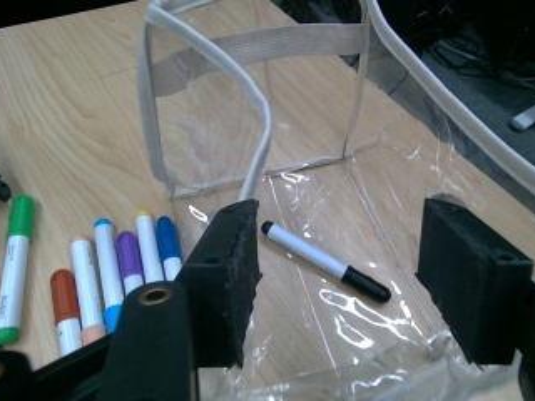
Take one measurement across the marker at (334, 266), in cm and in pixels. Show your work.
Real size ≈ 13.5 cm
Edges: (262, 225), (388, 298)
Size in the image = √((388 - 262)² + (298 - 225)²) = 146 px
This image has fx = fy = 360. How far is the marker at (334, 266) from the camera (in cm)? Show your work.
Distance from the camera = focal length × real size / size in the image = 360 × 13.5 / 146 = 33.3 cm
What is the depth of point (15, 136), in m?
0.385
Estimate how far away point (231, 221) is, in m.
0.087
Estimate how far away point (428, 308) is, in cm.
34.0
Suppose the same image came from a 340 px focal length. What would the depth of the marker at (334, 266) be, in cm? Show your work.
Distance from the camera = focal length × real size / size in the image = 340 × 13.5 / 146 = 31.4 cm
